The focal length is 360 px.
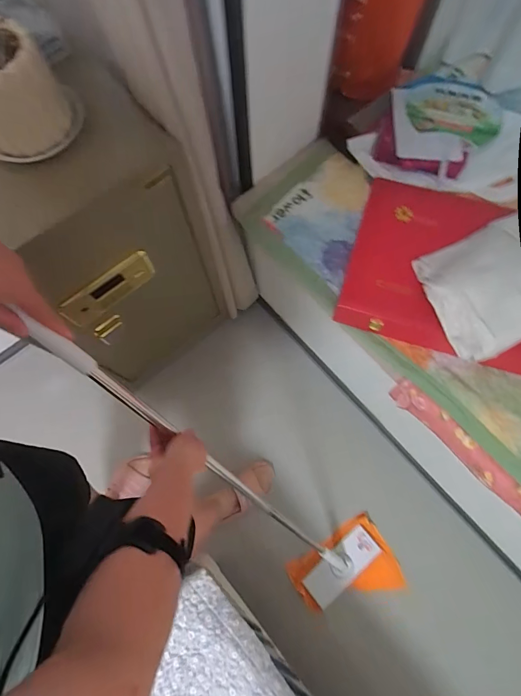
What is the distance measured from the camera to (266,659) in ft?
2.181

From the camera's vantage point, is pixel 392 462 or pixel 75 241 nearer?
pixel 75 241

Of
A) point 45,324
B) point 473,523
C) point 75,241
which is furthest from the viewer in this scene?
point 473,523

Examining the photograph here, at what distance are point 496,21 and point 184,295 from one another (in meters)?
1.105

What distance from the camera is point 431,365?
28.41 inches

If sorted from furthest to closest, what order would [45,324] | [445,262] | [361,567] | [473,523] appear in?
[473,523], [361,567], [445,262], [45,324]

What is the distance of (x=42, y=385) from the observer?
133.9 centimetres

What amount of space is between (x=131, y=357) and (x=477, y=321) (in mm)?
1146

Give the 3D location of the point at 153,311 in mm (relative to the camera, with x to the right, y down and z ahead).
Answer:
(-392, -134, 1330)

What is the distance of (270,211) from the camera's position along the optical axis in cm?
83.6

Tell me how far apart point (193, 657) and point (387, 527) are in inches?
34.15

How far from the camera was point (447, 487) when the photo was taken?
48.21 inches

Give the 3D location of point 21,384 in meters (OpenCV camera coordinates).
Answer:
(-0.862, 0.132, 1.313)

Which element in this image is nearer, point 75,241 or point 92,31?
point 75,241

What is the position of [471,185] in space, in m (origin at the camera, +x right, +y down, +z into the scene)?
(0.486, -0.375, 0.840)

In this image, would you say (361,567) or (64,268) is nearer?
(64,268)

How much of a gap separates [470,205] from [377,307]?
309mm

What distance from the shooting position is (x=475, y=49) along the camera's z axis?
35.95 inches

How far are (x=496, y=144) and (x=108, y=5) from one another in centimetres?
83.9

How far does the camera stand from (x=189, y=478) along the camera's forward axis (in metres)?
0.449

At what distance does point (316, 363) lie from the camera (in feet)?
4.481

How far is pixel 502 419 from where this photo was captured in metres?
0.685
